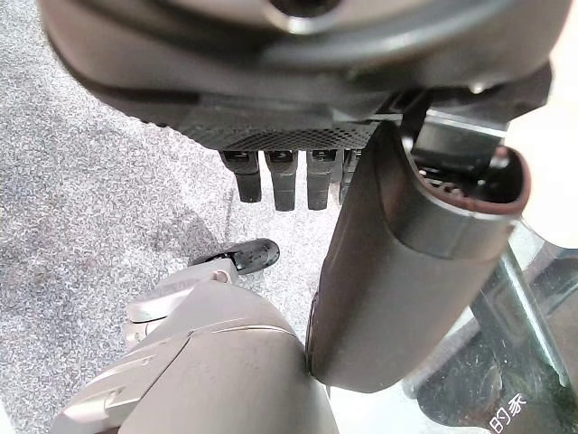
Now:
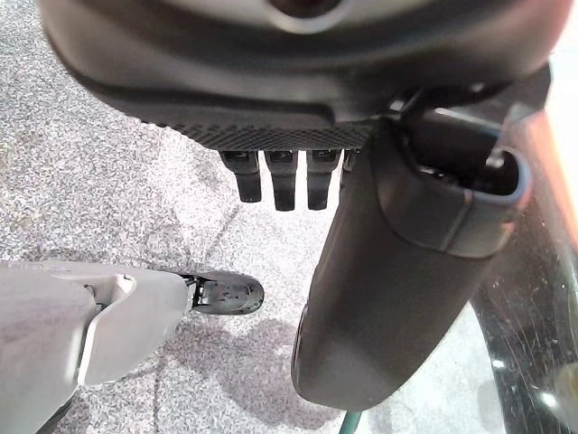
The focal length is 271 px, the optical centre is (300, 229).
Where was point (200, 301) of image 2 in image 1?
[236, 268]
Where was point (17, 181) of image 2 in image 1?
[62, 235]
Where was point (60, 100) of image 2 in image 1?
[55, 159]
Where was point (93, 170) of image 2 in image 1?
[111, 204]
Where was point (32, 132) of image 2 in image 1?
[50, 194]
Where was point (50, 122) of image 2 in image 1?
[58, 180]
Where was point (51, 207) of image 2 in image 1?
[98, 244]
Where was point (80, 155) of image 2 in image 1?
[96, 196]
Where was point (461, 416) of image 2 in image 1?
hidden
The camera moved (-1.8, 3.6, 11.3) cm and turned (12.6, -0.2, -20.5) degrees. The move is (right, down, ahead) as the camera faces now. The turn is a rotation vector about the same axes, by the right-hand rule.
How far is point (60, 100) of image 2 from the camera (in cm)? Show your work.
In image 1: (55, 159)
Lens distortion: small
With the camera's turn undone = (55, 159) rotated by (-12.6, 0.2, 20.5) degrees = (99, 144)
Disparity in y = 144 − 100 = 44 px
Pixels from centre = 144 − 229 = -85 px
Depth = (focal length × move down − pixels from centre × move ahead) / disparity = (271 × 3.6 − (-85) × 11.3) / 44 = (975.6 − (-960.5)) / 44 = 1936.1 / 44 = 44.0 cm
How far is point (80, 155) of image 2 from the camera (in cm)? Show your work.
In image 1: (96, 196)
Lens distortion: small
With the camera's turn undone = (96, 196) rotated by (-12.6, 0.2, 20.5) degrees = (117, 188)
Disparity in x = 117 − 80 = 37 px
Pixels from centre = 117 − 300 = -183 px
Depth = (focal length × move right − pixels from centre × move ahead) / disparity = (271 × (-1.8) − (-183) × 11.3) / 37 = (-487.8 − (-2067.9)) / 37 = 1580.1 / 37 = 42.7 cm
